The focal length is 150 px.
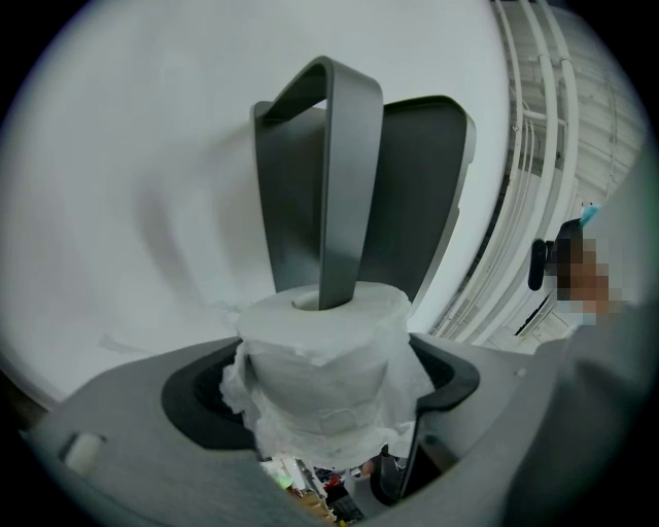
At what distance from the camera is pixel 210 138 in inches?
3.30

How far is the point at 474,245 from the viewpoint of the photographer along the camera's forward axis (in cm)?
83.1

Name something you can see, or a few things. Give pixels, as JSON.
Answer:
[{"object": "new white toilet roll", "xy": [323, 376]}]

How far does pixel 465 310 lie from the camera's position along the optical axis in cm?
133.7

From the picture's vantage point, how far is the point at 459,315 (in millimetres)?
1403

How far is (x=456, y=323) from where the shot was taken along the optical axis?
1449mm
